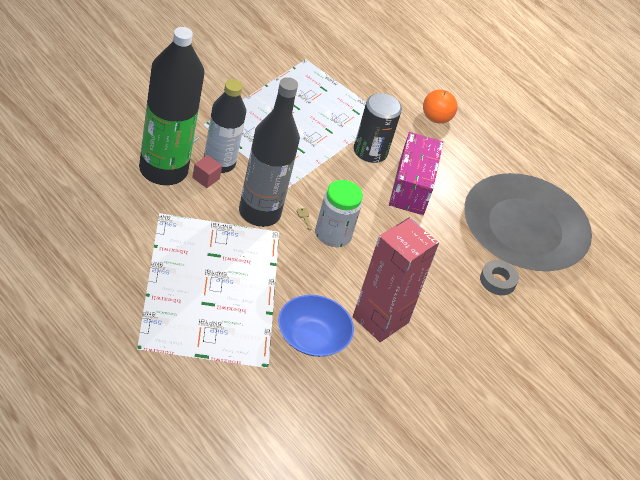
Looking from the camera, how much further away is the spot at (x=255, y=94) than the box near (x=395, y=279)? A rough figure will do. Say it as you would aloud.
Answer:
Forty-five centimetres.
Is the bottle near (x=171, y=111) more than 90 centimetres from where the picture was taken? True or false?
Answer:
True.
So how far away from us is the spot at (x=215, y=250) in this picture? A rough figure will do. Say it as you would aloud.
Answer:
Two hundred thirty-one centimetres.
How far does the spot at (x=237, y=271) lie from the point of view of this shot? A rough figure will do. Say it as you would aloud.
Answer:
Two hundred twenty-nine centimetres.
What's the depth of the spot at (x=323, y=338) in this frame? A rough figure will do. Say it as you would aloud.
Answer:
Two hundred twenty-two centimetres.
